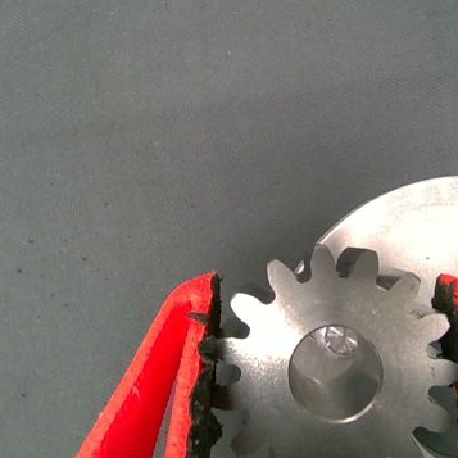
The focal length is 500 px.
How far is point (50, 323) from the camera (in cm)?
16.3
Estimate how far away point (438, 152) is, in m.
0.179
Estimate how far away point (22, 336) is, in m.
0.162
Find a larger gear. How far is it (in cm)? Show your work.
Pixel: (357, 394)
Endpoints: (222, 358), (439, 358)
Apparent size = 439 - 222 = 217 px
Physical size ≈ 3.5 cm
Distance = focal length × physical size / apparent size = 500 × 3.5 / 217 = 8.1 cm
